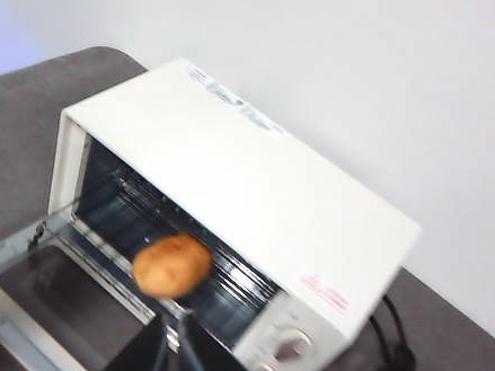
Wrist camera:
**To pass between the potato seen at x=173, y=265 and the oven seen at x=261, y=205 without going around either, which side of the oven seen at x=261, y=205 should the fingers skim past, right or left?**
Left.

**Trimming a strip off just one side edge, which side, right or left, would you crop to cut out the oven seen at x=261, y=205 but keep the potato seen at x=173, y=265?**
Right.

**Taking image rows numbered from the bottom, is the row of the potato seen at x=173, y=265 minus the row of the oven seen at x=261, y=205 negative or positive?**
Negative.

